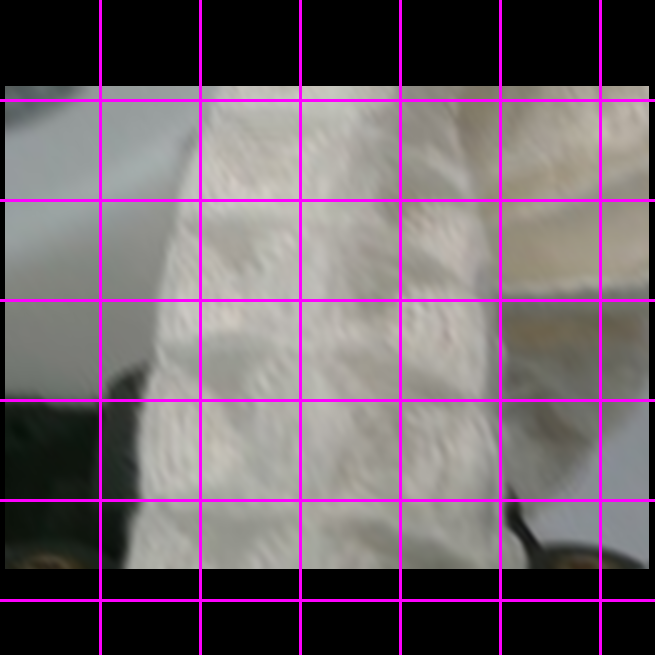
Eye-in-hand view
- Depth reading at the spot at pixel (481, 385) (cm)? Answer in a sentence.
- From where the picture was taken, the spot at pixel (481, 385) is about 7.4 cm away.
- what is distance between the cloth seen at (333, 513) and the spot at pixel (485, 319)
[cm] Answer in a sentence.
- The distance from the cloth seen at (333, 513) to the spot at pixel (485, 319) is 2.4 cm.
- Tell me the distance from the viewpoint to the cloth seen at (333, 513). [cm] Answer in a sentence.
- Seen from the camera, the cloth seen at (333, 513) lies at a depth of 6.3 cm.
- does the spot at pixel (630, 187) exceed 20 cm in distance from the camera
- no
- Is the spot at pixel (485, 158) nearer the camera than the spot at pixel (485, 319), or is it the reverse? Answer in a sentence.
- In the comparison between the spot at pixel (485, 158) and the spot at pixel (485, 319), the closer to the camera is the spot at pixel (485, 319).
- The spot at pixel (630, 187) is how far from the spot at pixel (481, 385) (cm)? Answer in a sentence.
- As the crow flies, the spot at pixel (481, 385) to the spot at pixel (630, 187) is 4.4 cm.
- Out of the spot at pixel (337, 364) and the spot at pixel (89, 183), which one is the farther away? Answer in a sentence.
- Comparing the spot at pixel (89, 183) and the spot at pixel (337, 364), the more distant object is the spot at pixel (89, 183).
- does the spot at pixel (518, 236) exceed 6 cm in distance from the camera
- yes
